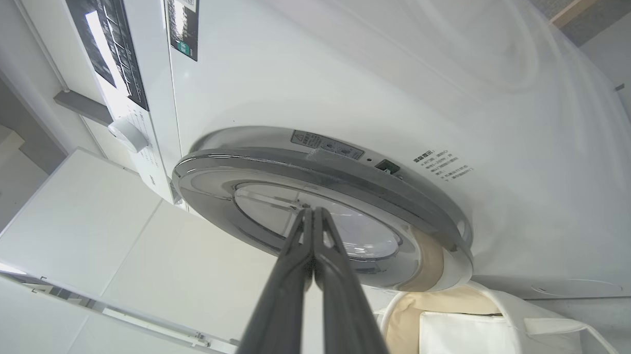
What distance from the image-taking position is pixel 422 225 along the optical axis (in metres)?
0.267

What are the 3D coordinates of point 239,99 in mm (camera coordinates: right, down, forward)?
(-77, -79, 257)

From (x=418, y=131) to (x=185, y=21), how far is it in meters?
0.217

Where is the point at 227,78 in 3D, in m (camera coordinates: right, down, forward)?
(-0.084, -0.094, 0.240)

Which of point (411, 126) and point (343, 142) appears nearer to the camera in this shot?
point (411, 126)

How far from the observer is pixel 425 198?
0.271 meters

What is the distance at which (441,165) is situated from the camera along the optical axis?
247 millimetres

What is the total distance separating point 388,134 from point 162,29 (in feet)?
0.726

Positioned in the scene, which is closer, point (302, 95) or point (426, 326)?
point (302, 95)

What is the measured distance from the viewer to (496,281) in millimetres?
431

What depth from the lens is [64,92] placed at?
175.8cm

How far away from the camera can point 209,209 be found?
1.630 ft

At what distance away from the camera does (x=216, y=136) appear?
32.7 centimetres

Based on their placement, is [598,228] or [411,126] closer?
[411,126]

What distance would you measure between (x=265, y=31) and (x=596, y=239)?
401 millimetres

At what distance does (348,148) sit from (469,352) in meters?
0.520

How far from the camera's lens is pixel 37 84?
1538 millimetres
